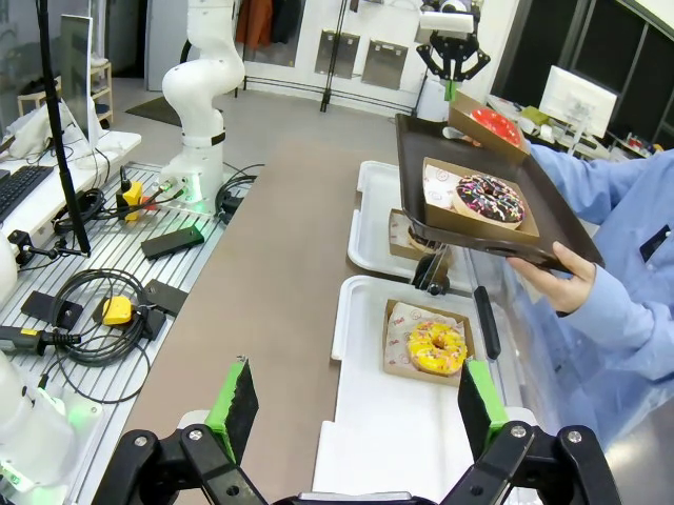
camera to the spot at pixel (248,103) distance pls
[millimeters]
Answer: Somewhere near 3768 millimeters.
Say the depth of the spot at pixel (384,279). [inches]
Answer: Approximately 27.4 inches.
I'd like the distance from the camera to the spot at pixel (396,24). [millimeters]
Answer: 3481 millimeters.
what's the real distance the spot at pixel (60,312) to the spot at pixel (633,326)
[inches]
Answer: I get 37.4 inches.
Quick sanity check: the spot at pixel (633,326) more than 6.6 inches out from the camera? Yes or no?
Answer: yes
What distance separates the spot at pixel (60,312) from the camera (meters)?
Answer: 0.629 meters.
